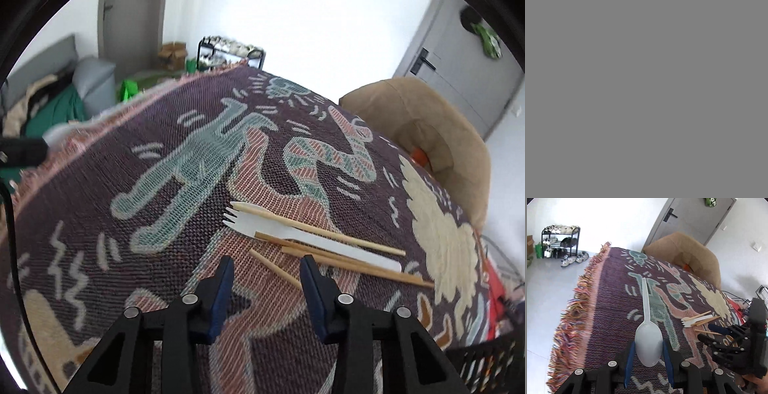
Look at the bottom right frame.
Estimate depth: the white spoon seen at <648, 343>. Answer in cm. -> I'd say 11.3 cm.
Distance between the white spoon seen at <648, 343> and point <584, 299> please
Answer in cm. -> About 15.2 cm apart.
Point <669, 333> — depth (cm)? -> Estimated at 22.0 cm.
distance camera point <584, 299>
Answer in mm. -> Its depth is about 192 mm.
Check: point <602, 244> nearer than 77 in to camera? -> yes
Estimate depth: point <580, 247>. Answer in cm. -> Close to 144.6 cm.
